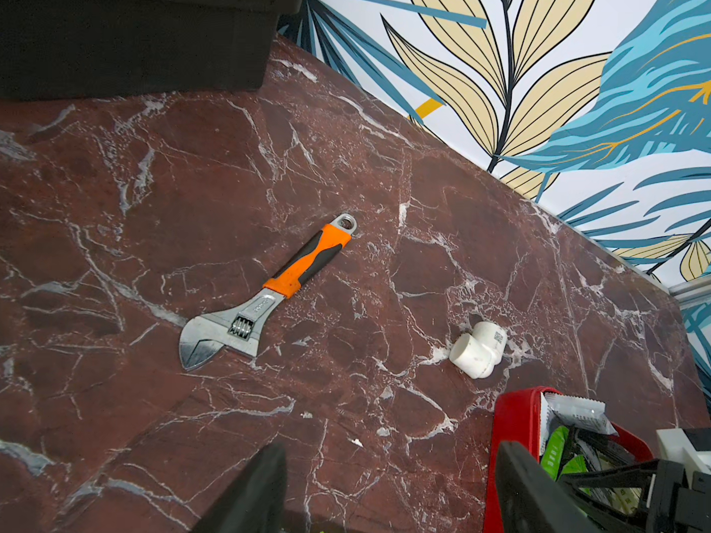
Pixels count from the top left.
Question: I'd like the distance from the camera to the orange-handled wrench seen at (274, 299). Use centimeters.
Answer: 30.5 cm

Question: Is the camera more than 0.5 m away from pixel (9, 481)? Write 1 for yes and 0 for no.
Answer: 0

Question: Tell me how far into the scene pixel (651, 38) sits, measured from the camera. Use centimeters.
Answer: 36.5 cm

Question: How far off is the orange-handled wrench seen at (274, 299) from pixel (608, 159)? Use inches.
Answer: 21.1 in

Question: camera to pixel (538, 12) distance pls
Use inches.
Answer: 14.8 in

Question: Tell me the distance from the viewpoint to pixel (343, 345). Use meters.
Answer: 0.324 m

